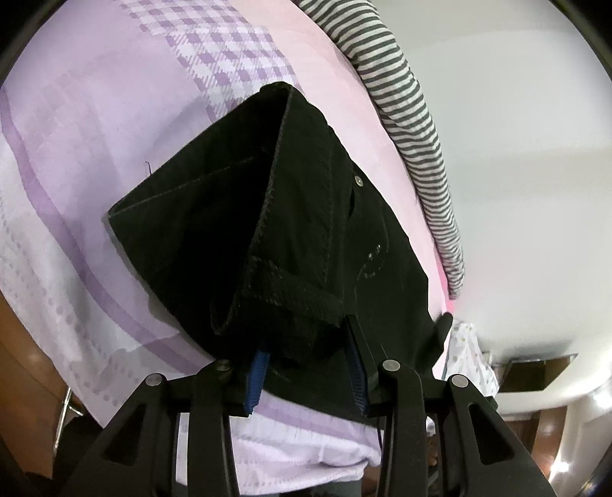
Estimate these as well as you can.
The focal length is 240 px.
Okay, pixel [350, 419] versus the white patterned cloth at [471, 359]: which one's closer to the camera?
pixel [350, 419]
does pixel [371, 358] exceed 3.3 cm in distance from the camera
Yes.
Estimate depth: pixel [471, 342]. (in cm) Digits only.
102.3
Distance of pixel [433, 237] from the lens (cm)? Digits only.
59.5
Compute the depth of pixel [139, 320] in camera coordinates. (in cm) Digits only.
9.4
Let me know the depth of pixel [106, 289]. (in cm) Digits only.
8.1
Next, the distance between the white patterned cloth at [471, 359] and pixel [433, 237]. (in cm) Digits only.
95.0
